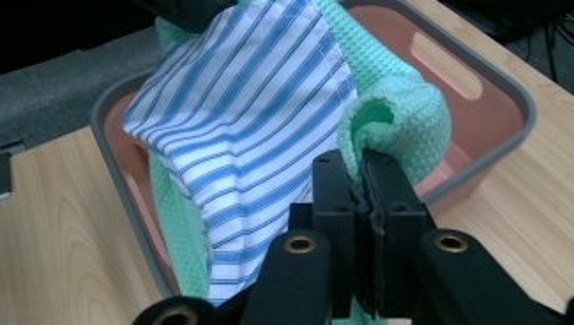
Which is farther from the spot the photo was taken from, the striped cloth at pixel (248, 110) or pixel (445, 158)?
A. the striped cloth at pixel (248, 110)
B. pixel (445, 158)
B
Which is farther from the spot the photo was taken from, pixel (555, 41) or pixel (13, 184)?
A. pixel (13, 184)
B. pixel (555, 41)
B
Which is farther from the spot the photo was taken from, pixel (370, 78) or pixel (543, 239)?
A. pixel (543, 239)
B. pixel (370, 78)
A
Pixel (48, 87) is how far from the camera?
A. 272 cm
B. 136 cm
B
How far would I have to move to get from pixel (48, 87) to the striped cloth at pixel (248, 110) in a straight line?
A. 271 cm
B. 499 cm
C. 147 cm
C
